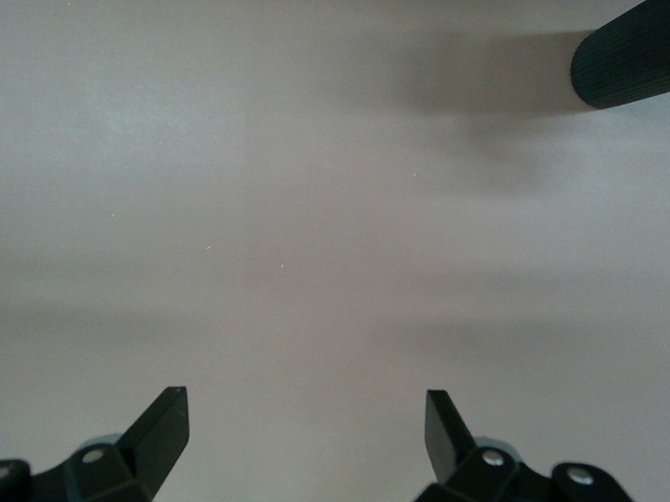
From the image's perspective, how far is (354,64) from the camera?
1.628 ft

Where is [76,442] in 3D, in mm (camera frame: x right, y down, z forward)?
(-379, 277, 584)

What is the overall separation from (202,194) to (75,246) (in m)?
0.186

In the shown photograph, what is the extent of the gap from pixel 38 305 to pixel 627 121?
815 millimetres

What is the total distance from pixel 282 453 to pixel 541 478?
1.824 ft

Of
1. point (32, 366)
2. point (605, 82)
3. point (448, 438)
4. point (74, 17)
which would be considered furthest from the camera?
point (32, 366)

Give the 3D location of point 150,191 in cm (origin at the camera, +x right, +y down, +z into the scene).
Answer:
(-24.2, -7.9, 52.1)

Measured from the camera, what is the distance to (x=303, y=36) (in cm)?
49.0

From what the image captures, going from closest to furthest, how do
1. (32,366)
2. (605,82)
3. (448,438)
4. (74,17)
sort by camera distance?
(448,438) < (605,82) < (74,17) < (32,366)

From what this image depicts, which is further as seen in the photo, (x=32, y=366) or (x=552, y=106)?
(x=32, y=366)

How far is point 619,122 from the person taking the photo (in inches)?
20.13

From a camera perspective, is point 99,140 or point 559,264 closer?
point 99,140

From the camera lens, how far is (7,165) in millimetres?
514

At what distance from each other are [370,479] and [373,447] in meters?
0.055

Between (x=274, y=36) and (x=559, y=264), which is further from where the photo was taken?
(x=559, y=264)

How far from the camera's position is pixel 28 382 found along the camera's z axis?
0.567 metres

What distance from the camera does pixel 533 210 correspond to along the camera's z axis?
1.739ft

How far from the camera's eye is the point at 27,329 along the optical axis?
55.3 centimetres

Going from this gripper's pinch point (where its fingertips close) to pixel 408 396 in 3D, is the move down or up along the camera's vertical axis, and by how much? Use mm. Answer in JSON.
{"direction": "down", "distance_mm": 146}

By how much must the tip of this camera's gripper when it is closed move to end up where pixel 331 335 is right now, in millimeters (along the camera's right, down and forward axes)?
(2, 54, 394)

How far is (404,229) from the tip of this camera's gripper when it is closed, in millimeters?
393

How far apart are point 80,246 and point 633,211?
736mm

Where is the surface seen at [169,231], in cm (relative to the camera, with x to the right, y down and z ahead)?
(-22.1, -2.8, 53.1)

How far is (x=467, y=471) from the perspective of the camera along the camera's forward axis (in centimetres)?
10.1

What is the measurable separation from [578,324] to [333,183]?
391 millimetres

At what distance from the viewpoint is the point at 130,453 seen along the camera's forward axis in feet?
0.370

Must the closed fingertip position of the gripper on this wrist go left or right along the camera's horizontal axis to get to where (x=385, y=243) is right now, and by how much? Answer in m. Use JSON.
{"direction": "right", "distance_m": 0.074}
